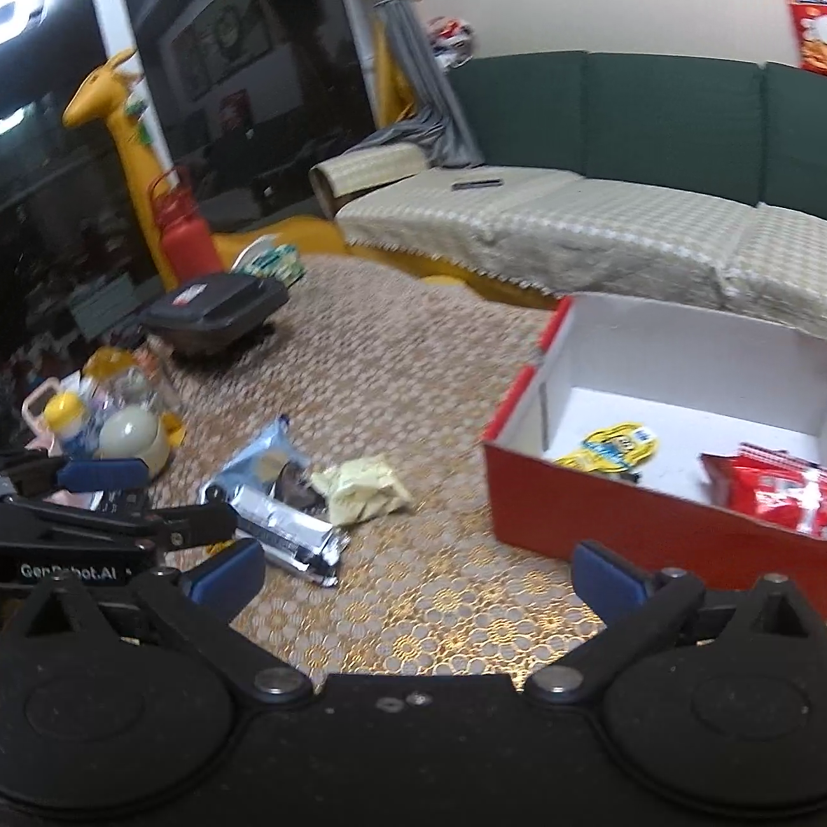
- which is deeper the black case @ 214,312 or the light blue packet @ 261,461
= black case
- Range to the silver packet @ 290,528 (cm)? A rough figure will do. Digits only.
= 37
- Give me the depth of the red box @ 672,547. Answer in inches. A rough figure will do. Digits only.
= 10
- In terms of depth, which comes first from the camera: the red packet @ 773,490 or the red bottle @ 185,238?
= red packet
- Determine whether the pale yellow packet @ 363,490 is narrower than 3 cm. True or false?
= False
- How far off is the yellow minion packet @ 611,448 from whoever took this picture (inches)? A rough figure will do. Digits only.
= 15
